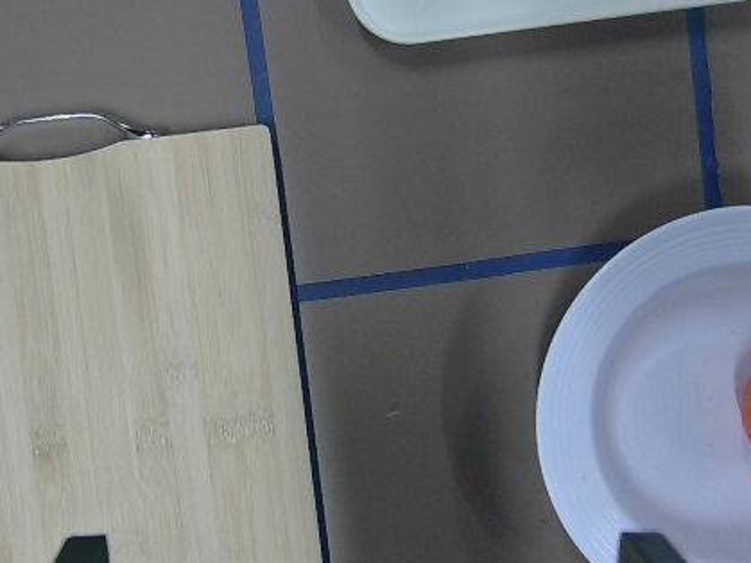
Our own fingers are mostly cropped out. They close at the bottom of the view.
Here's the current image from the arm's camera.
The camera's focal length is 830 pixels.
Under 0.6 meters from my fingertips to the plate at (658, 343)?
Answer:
Yes
